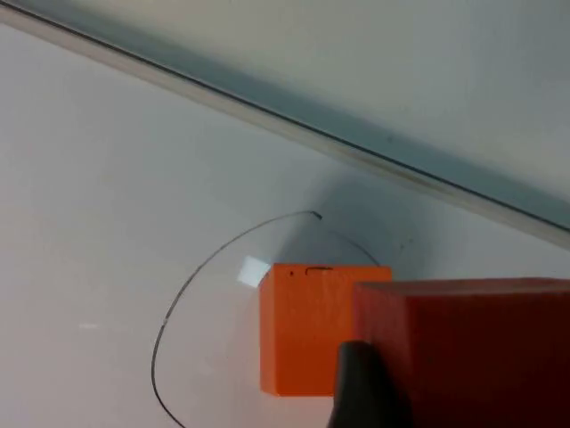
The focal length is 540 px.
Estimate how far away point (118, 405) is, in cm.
24.8
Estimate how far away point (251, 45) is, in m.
0.301
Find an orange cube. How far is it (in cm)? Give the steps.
Position in the image: (303, 331)
Edge pixels: (325, 266), (325, 396)
Size in the image = 396 − 266 = 130 px
Real size ≈ 4.7 cm
Distance from the camera = focal length × real size ÷ size in the image = 540 × 4.7 ÷ 130 = 19.5 cm
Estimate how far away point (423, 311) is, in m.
0.106
